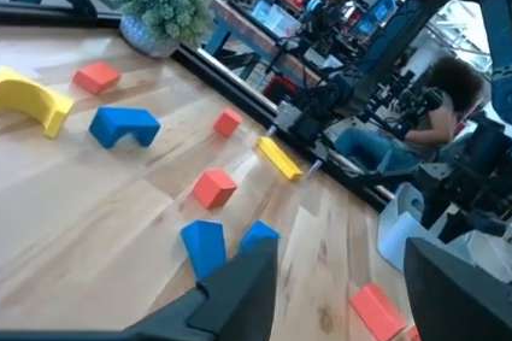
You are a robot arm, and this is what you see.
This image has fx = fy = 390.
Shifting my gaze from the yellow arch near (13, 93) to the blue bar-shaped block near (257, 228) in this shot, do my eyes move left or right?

right

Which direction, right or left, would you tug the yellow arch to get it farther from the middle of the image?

left

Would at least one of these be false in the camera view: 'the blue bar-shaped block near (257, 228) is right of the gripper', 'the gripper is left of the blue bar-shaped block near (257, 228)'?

yes

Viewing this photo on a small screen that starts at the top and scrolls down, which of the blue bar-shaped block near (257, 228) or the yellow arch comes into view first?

the yellow arch

